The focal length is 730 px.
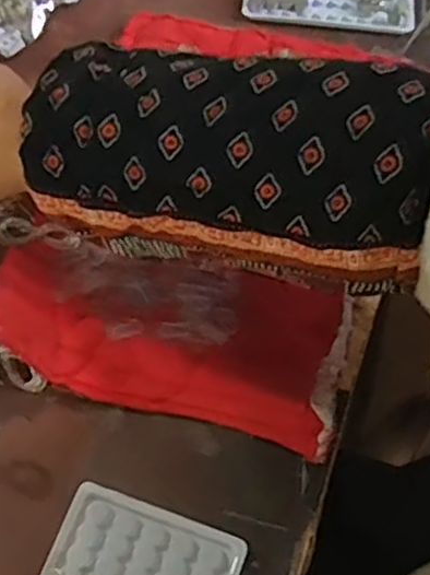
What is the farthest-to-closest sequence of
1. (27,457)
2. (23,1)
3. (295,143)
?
(23,1) > (27,457) > (295,143)

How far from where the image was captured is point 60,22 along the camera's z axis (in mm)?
562

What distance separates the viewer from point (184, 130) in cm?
33.1

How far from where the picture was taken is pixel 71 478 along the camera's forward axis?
399 mm

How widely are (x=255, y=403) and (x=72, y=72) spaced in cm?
20.1

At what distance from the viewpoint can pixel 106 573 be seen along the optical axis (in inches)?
14.42

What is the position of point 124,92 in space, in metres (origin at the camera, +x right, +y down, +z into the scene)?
(-0.042, -0.091, 0.343)

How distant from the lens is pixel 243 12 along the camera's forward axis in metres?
0.568

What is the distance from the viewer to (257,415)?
408 mm

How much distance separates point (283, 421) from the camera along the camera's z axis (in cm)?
40.8

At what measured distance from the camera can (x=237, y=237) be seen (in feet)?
1.112

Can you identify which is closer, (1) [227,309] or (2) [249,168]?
(2) [249,168]

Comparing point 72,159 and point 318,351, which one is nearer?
point 72,159

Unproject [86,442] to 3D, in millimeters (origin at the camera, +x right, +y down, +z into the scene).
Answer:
(-73, 87, 407)

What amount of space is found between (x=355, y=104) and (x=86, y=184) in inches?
5.10

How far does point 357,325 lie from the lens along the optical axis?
0.445 meters

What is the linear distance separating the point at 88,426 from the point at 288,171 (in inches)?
7.50

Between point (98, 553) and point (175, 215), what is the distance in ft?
0.585

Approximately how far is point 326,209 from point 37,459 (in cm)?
21.3

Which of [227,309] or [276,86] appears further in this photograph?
[227,309]

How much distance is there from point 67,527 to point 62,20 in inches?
14.96

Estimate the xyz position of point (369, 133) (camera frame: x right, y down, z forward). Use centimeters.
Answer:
(6.4, -6.4, 30.6)

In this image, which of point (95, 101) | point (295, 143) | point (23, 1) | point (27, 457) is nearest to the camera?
point (295, 143)
